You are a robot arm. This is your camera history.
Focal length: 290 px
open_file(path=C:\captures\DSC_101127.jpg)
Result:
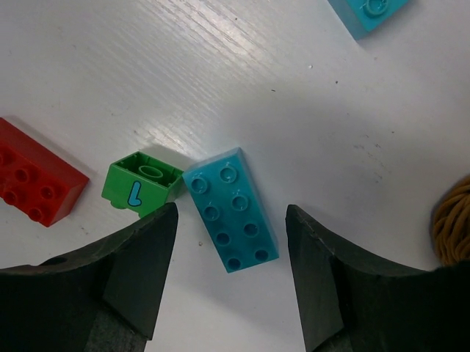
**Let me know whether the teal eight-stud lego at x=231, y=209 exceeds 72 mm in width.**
no

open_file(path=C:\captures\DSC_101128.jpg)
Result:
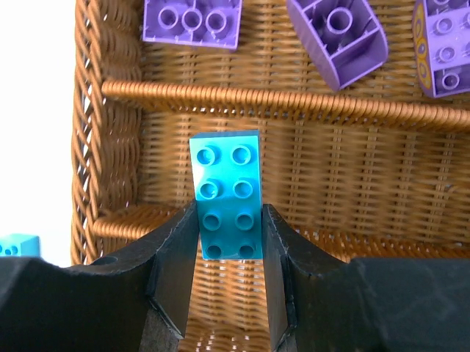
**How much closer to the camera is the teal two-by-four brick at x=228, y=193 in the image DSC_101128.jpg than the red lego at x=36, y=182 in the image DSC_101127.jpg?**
21 mm

